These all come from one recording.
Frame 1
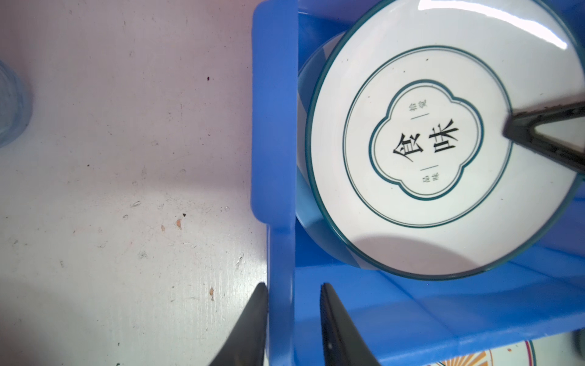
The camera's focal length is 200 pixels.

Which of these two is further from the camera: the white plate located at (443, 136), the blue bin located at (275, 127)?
white plate
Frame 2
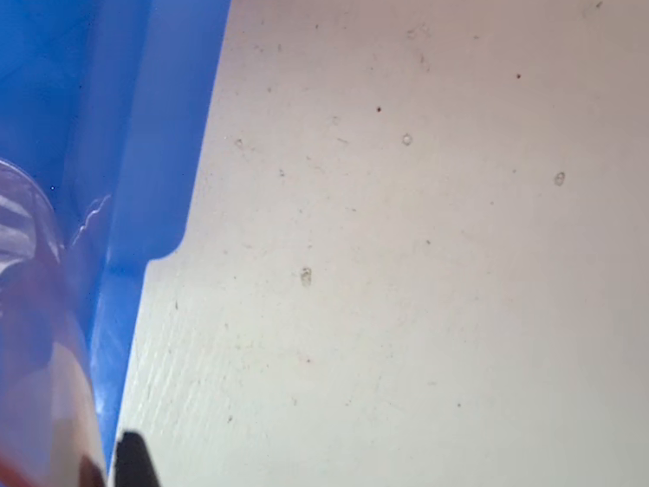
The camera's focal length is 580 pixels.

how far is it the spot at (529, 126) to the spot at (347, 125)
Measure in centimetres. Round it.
9
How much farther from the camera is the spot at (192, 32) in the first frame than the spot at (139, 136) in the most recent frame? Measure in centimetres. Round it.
4
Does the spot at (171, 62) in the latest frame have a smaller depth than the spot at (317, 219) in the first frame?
Yes
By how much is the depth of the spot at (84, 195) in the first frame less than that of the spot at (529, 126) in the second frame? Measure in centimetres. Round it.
15
